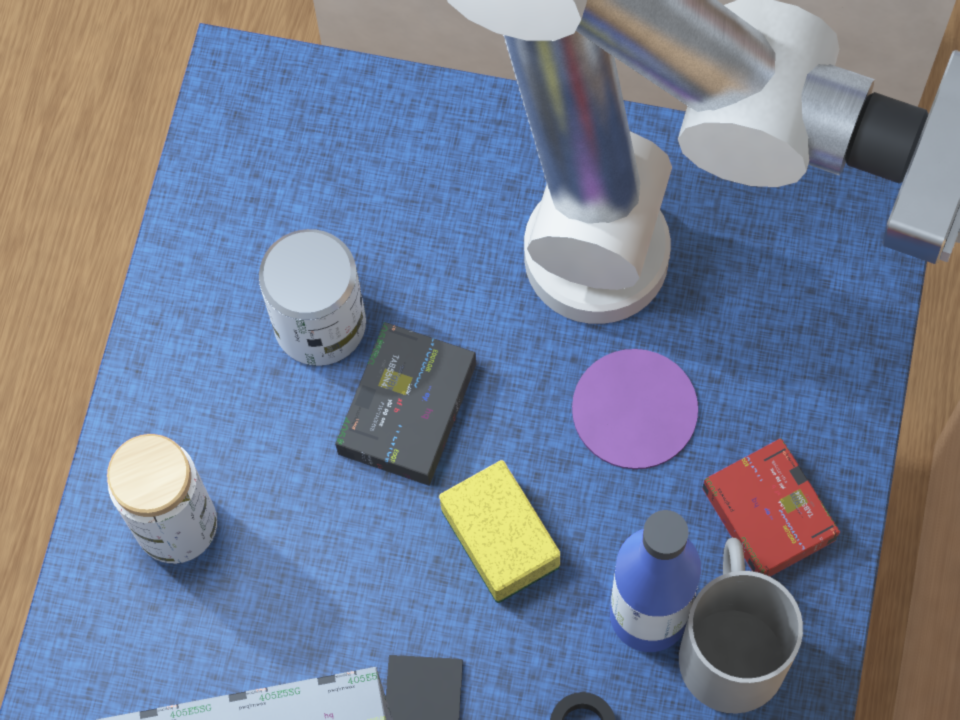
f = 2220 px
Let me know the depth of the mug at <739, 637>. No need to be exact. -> 1.7 m.
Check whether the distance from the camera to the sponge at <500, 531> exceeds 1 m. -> Yep.
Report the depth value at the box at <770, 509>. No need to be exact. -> 1.7 m.
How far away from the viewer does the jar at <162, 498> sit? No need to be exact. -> 1.6 m.
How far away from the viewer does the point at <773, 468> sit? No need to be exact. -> 1.7 m.
